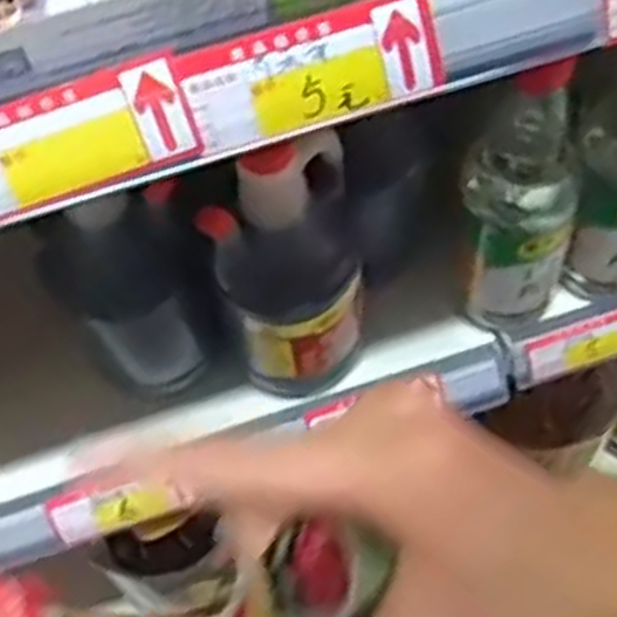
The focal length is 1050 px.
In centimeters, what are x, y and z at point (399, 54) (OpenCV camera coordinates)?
(3.1, -8.7, 35.9)

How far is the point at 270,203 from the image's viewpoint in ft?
1.697

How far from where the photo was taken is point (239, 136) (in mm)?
359

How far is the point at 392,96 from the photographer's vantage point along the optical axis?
0.364 meters

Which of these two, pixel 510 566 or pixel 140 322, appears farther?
pixel 140 322

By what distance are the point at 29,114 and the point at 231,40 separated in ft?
0.230

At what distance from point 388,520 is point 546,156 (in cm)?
30.9

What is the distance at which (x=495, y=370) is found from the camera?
683mm

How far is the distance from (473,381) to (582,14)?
0.349 m

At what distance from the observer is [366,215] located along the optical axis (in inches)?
24.78

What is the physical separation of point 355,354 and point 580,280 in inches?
5.94

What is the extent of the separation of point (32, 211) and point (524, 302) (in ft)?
1.174

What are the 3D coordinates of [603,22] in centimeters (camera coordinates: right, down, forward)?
(10.6, -10.3, 37.4)

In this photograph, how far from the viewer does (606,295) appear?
26.45 inches

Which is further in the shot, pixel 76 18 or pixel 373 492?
pixel 76 18

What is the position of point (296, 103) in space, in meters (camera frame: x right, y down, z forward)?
(-0.004, -0.070, 0.358)

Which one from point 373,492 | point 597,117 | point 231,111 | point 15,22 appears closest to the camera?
point 373,492

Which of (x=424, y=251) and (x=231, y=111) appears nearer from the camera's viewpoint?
(x=231, y=111)

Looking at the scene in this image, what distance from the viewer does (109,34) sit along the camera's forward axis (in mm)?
332

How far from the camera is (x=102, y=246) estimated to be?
1.774 ft

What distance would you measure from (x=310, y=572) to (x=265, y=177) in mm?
251

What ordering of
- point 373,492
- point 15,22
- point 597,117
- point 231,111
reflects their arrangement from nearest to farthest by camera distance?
1. point 373,492
2. point 15,22
3. point 231,111
4. point 597,117

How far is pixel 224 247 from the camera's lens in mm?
535
